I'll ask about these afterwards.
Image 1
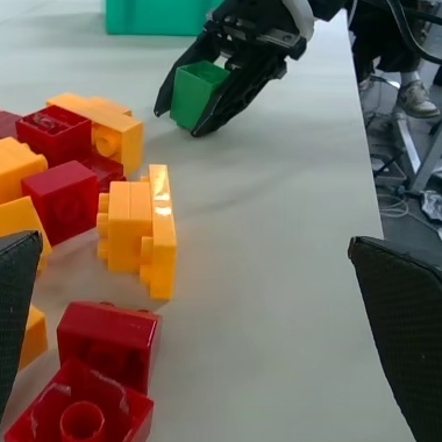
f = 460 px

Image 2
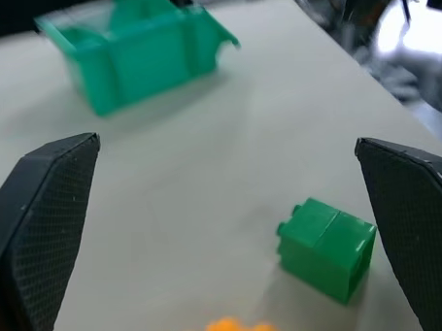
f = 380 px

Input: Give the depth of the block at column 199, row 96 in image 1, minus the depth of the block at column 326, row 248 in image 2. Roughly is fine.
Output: 13 cm
